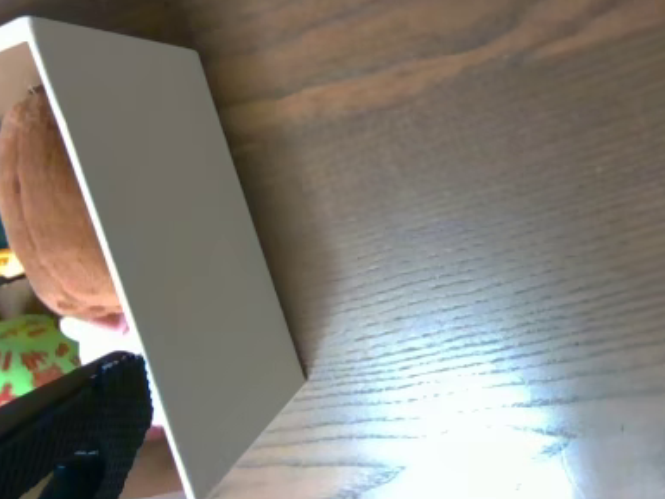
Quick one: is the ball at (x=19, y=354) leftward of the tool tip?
Yes

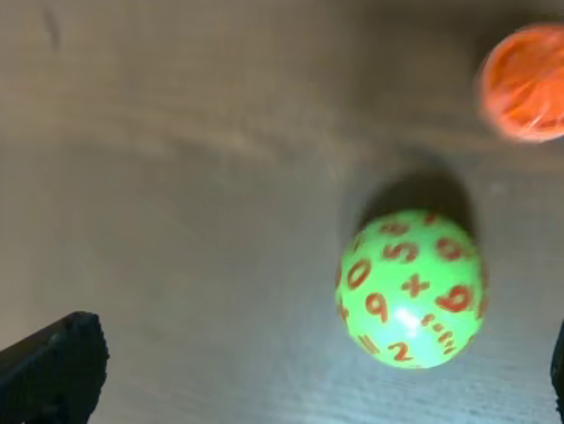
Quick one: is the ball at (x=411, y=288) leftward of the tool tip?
No

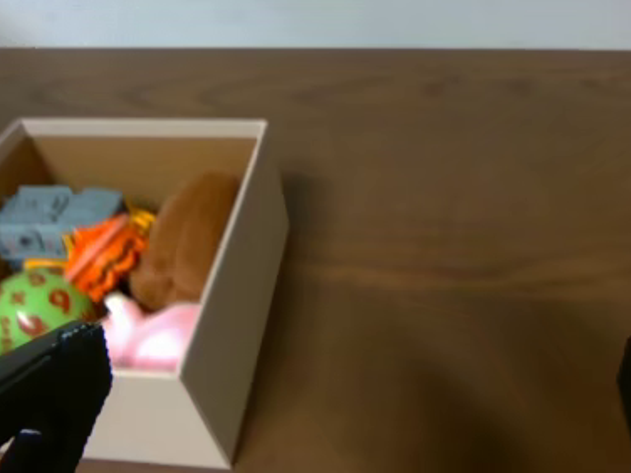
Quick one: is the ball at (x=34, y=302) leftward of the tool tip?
Yes

